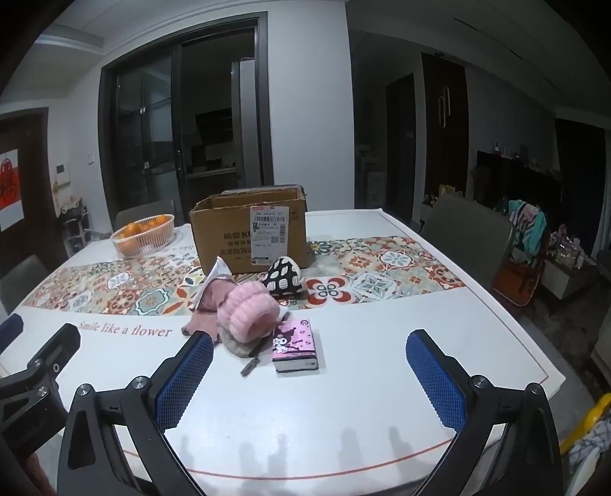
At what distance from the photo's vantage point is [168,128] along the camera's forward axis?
4.580 ft

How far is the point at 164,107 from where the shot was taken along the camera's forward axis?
1303mm

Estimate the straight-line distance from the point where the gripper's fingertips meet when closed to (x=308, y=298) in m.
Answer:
0.280

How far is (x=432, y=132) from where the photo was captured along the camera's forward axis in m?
2.106

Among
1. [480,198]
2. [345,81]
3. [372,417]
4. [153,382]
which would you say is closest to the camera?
[153,382]

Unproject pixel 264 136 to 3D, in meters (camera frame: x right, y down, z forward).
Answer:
(-0.311, -0.876, 1.444)

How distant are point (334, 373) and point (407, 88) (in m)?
3.370

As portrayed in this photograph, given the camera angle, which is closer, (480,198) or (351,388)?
(351,388)

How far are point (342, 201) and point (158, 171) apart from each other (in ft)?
5.003

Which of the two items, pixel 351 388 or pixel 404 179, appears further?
pixel 404 179

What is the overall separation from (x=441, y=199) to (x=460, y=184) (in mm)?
2391

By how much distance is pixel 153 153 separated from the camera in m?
1.471

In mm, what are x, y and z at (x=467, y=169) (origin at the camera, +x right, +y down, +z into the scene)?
(2003, -1172, 2303)

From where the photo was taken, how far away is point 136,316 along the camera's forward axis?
14.14 inches

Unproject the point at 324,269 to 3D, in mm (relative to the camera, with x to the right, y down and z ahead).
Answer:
(33, 15, 494)

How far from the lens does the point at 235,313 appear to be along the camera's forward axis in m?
0.272

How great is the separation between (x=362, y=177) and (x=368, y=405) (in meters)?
3.684

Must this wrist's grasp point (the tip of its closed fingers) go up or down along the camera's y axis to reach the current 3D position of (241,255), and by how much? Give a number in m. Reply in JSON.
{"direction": "up", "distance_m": 0.052}

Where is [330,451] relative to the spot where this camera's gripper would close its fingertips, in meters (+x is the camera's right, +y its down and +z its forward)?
(0.020, 0.149, 0.047)

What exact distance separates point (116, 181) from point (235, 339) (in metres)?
2.184

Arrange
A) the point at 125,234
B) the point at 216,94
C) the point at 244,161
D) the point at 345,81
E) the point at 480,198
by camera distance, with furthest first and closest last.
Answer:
1. the point at 216,94
2. the point at 480,198
3. the point at 244,161
4. the point at 345,81
5. the point at 125,234

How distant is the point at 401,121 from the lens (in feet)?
8.797

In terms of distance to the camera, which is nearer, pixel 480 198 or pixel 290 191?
pixel 290 191

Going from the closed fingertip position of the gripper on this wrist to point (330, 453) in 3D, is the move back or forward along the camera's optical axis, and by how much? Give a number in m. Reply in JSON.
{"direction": "forward", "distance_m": 0.045}

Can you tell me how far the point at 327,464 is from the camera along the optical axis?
0.533 ft

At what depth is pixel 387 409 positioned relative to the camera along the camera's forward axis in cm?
21.3

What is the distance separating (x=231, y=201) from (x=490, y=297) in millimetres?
620
